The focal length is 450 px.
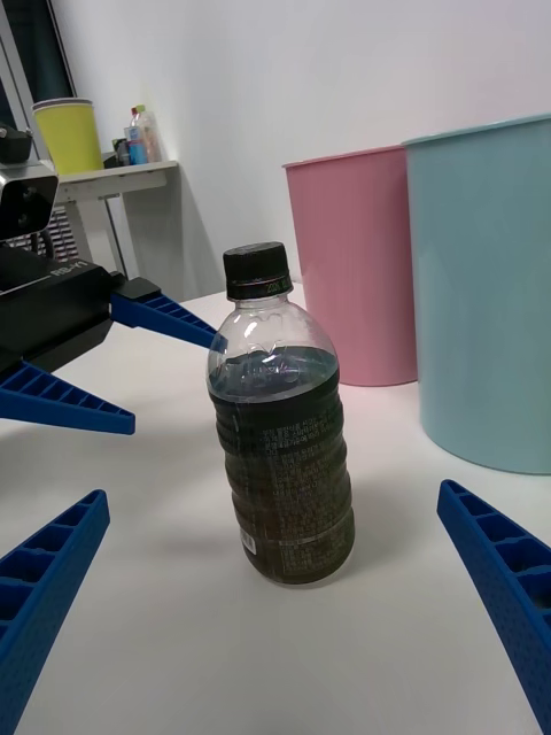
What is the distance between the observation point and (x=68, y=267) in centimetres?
30.9

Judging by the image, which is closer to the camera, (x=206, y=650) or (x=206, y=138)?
(x=206, y=650)

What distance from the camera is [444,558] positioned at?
255mm

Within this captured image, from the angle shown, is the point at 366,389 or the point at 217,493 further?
the point at 366,389

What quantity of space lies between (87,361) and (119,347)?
0.187ft

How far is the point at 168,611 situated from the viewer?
24.9 centimetres

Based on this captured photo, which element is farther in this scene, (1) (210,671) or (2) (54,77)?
(2) (54,77)

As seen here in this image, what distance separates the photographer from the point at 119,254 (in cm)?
311.0

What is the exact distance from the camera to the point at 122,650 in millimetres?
231

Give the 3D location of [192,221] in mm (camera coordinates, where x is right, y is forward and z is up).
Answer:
(-267, 1527, 508)

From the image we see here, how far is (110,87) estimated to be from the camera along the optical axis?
6.774 ft

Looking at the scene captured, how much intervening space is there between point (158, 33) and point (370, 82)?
3.311ft

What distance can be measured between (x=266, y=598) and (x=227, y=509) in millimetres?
84

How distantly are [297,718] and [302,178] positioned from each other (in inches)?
15.41

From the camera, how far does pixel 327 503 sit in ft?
0.774

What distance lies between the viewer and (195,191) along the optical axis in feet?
4.621

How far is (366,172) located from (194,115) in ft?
3.442

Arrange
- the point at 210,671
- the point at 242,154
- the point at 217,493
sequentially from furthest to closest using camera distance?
the point at 242,154, the point at 217,493, the point at 210,671

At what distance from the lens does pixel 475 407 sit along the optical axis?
1.008ft

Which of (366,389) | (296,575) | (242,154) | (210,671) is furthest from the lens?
(242,154)

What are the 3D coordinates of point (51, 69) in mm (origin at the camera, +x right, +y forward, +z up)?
(-1492, 3021, 2045)

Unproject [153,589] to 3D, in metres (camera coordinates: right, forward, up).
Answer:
(-0.070, 0.265, -0.130)

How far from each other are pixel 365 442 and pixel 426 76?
44.9 centimetres
